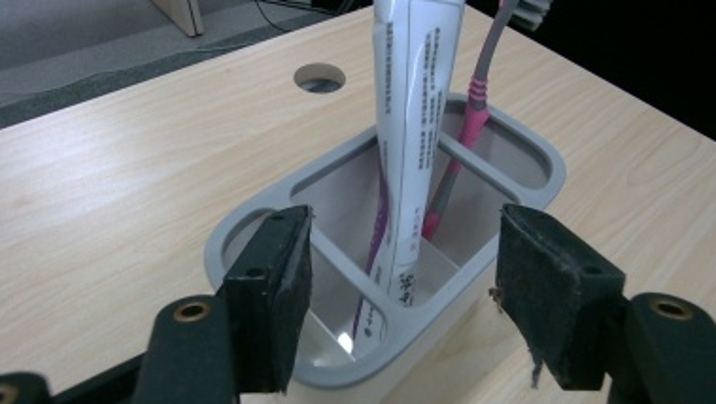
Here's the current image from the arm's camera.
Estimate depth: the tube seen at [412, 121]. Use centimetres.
Around 15.9 cm
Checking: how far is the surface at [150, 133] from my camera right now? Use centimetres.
Around 33.6 cm
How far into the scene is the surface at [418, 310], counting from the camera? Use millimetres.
Around 130 mm
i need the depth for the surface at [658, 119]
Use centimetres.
Around 39.2 cm
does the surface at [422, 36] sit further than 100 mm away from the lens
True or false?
True
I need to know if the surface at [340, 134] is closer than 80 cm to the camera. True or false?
True
